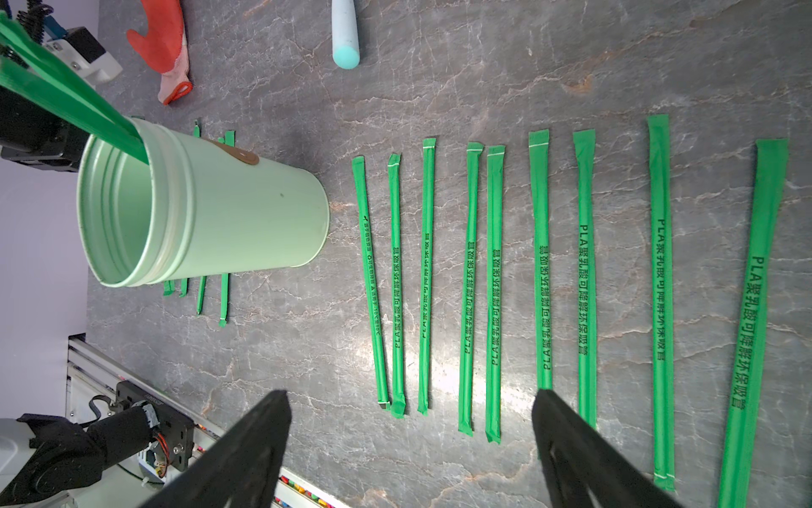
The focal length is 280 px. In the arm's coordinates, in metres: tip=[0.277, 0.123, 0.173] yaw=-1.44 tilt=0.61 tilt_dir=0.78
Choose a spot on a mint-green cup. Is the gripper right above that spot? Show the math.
Mint-green cup: pixel (198, 214)
Going straight down, the gripper lands at: (482, 313)
Gap right in the picture ≈ -0.165 m
Gap up in the picture ≈ 0.070 m
Picture right, in the arm's axes = (cos(yaw), sin(yaw)) = (cos(-1.44), sin(-1.44)) = (0.130, -0.991)
Picture up, in the arm's axes = (-sin(yaw), cos(yaw)) = (0.991, 0.130)
Move = gap right × picture right + gap up × picture up = -0.165 × (0.130, -0.991) + 0.070 × (0.991, 0.130) = (0.048, 0.173) m
Target = tip + move = (0.277, 0.123) + (0.048, 0.173) = (0.325, 0.296) m
Length of the move = √(0.048² + 0.173²) = 0.180 m
Lined up (within 0.02 m)? 0.180 ≥ 0.02, so no
